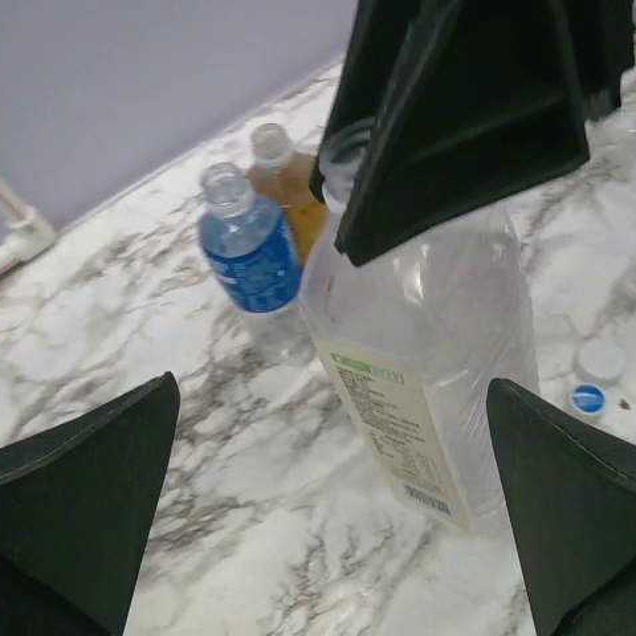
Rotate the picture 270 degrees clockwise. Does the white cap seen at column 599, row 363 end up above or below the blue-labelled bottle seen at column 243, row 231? above
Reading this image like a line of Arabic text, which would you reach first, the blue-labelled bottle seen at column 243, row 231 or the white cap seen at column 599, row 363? the white cap
